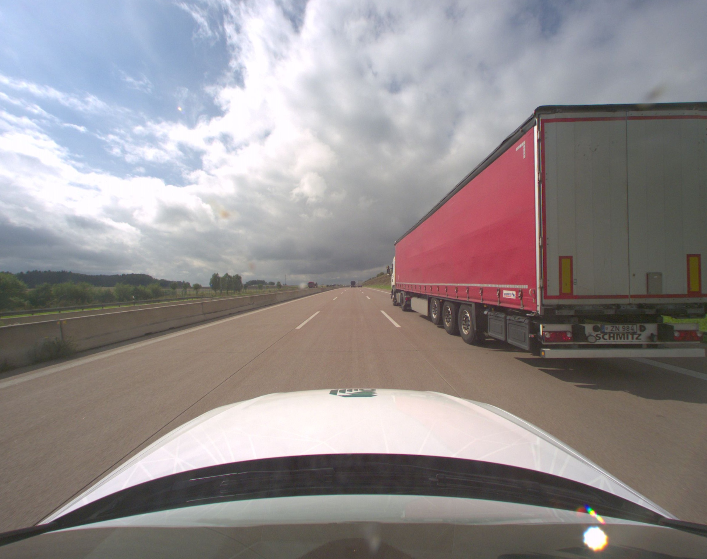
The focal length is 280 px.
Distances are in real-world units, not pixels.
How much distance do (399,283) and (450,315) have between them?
8050 millimetres

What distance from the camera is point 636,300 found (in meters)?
3.15

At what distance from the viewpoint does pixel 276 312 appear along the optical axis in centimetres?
1556

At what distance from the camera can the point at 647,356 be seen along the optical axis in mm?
4049

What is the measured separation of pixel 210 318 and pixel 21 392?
882cm

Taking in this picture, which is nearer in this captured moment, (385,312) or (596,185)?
(596,185)

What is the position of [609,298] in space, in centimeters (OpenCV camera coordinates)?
(298, 22, 336)

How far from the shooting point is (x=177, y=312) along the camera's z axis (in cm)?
1077

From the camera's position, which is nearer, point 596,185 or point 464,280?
point 596,185

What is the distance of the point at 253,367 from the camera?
17.0 ft

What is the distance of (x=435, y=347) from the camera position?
6.72 meters

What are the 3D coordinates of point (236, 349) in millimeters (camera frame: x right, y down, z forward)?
(-2793, 1647, 6746)

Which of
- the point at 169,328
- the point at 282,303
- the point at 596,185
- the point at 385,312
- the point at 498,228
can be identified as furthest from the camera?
the point at 282,303

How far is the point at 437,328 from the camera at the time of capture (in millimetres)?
9124

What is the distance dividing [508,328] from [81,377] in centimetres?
758

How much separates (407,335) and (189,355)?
5.55m

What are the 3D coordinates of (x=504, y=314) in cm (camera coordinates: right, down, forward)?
(286, 66, 541)

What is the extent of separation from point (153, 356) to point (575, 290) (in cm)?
775

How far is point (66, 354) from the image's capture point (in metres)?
6.19

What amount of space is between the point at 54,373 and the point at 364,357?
18.5ft

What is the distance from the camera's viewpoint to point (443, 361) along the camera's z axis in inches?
215

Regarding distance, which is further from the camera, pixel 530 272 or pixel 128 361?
pixel 128 361

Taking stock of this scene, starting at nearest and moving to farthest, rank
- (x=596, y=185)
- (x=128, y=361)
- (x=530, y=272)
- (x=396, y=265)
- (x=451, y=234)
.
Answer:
(x=596, y=185) < (x=530, y=272) < (x=128, y=361) < (x=451, y=234) < (x=396, y=265)
